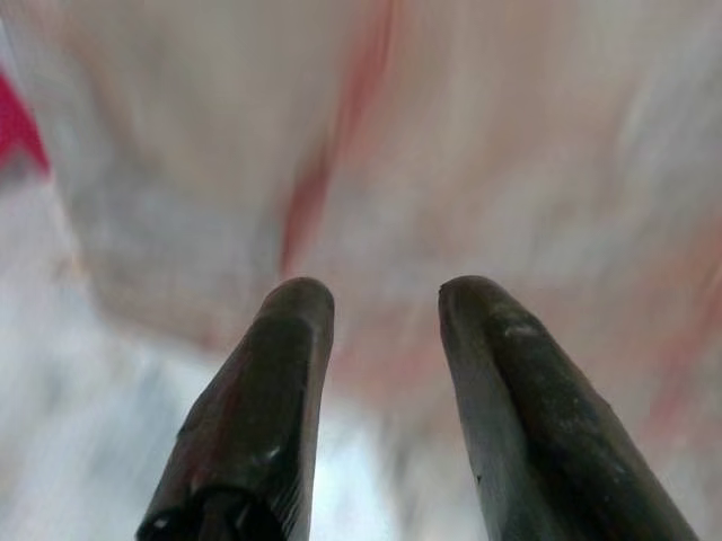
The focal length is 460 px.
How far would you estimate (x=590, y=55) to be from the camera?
143 millimetres

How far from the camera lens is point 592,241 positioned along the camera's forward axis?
213 millimetres

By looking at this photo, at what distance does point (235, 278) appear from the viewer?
0.332 metres

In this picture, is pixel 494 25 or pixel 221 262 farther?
pixel 221 262

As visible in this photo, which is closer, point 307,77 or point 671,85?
point 671,85

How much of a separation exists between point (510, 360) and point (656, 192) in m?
0.155

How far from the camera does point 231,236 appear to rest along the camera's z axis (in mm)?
283

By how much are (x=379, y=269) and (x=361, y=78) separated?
130mm

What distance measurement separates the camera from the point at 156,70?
0.188 meters

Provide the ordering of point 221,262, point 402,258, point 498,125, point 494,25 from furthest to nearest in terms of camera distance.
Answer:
point 221,262 > point 402,258 > point 498,125 > point 494,25

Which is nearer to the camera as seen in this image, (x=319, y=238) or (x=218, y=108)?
(x=218, y=108)

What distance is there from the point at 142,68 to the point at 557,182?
0.180 metres

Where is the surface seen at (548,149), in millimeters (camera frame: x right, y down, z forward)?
(74, -46, 175)

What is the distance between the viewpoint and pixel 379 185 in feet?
0.707

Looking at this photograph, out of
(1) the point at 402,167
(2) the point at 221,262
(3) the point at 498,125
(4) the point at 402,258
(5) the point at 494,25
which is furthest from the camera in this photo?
(2) the point at 221,262

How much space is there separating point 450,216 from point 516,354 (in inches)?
6.34

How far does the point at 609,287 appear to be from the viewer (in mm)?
239

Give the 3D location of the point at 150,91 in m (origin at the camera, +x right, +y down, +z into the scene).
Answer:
(-0.091, -0.077, 0.199)

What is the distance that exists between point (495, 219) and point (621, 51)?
0.089 meters

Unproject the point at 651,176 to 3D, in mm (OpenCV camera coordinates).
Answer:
(114, -35, 174)

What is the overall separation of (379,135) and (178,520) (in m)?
0.154

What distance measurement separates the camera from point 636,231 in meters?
0.201

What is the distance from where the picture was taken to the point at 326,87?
0.176m
